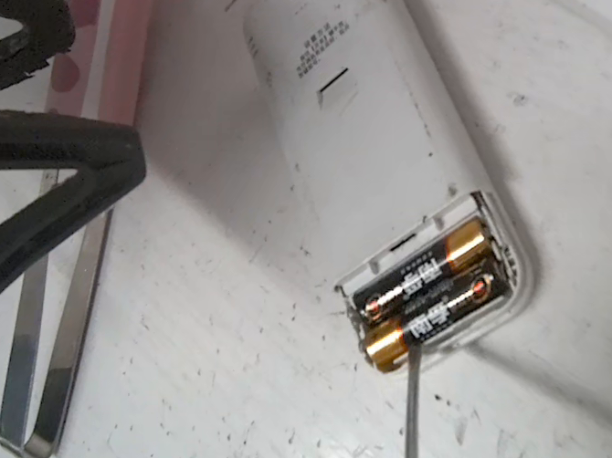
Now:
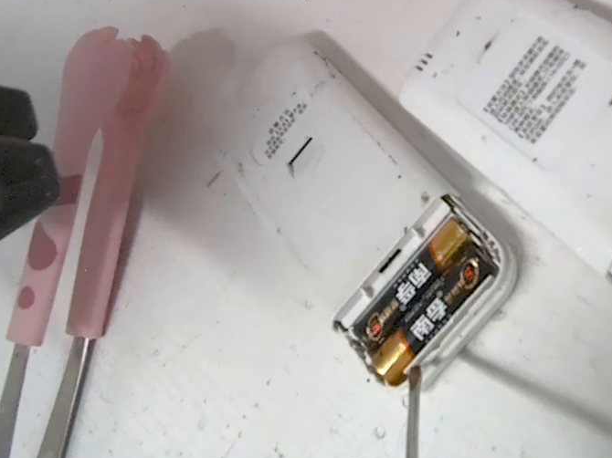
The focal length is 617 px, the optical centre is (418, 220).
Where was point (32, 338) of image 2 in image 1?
hidden
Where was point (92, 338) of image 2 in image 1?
hidden
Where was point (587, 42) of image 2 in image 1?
out of view
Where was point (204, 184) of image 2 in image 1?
[221, 9]
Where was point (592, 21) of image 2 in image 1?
out of view
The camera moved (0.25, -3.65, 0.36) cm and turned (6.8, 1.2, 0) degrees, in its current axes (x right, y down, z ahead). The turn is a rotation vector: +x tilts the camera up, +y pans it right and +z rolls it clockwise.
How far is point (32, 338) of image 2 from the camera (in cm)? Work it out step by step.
In image 1: hidden, so can't triangulate
Depth by eye ≈ 23.3 cm
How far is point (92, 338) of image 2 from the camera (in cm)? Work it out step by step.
In image 1: hidden, so can't triangulate
Depth by eye ≈ 25.6 cm
